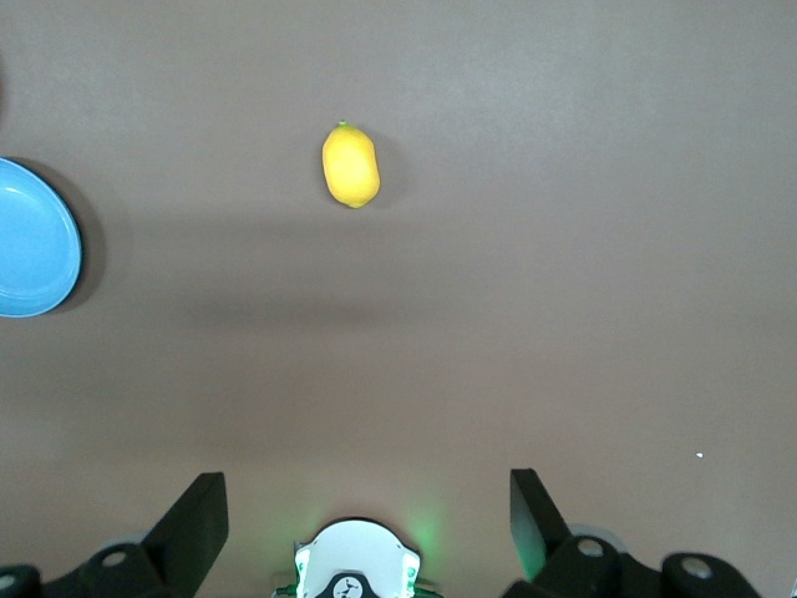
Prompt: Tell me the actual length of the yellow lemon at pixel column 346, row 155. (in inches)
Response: Approx. 3.6 inches

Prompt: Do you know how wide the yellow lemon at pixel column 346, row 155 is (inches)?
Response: Approx. 2.2 inches

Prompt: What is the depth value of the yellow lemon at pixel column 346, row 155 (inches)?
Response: Approx. 19.4 inches

